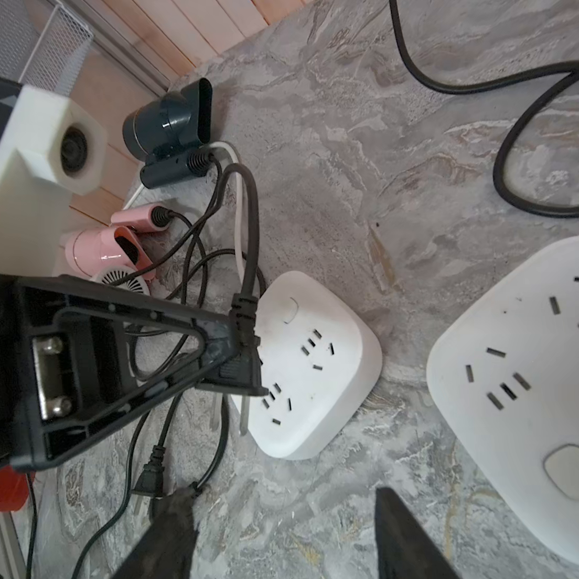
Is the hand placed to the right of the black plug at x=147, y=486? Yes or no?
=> yes
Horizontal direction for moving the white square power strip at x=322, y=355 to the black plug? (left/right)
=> left
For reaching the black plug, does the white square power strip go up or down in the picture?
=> down
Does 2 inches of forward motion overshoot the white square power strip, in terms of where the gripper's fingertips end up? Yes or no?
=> no
